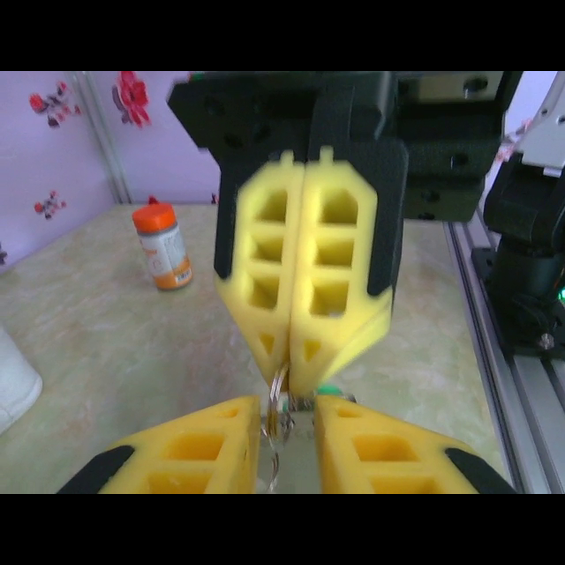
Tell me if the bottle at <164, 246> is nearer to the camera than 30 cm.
no
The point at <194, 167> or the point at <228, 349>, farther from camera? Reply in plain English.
As for the point at <194, 167> and the point at <228, 349>, the farther away is the point at <194, 167>.
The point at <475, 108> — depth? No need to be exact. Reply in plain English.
The depth of the point at <475, 108> is 10 cm.
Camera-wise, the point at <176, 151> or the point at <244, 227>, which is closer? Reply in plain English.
The point at <176, 151> and the point at <244, 227> differ in depth, and the closer of them is the point at <244, 227>.
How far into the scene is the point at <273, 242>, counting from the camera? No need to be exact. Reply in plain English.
The point at <273, 242> appears at a camera distance of 10 cm.
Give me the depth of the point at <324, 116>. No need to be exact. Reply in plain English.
Along the camera's viewing axis, the point at <324, 116> is 9 cm out.
